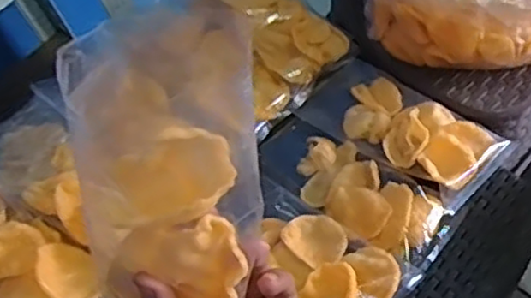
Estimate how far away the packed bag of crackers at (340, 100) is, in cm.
63.2
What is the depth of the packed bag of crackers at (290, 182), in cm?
61.2
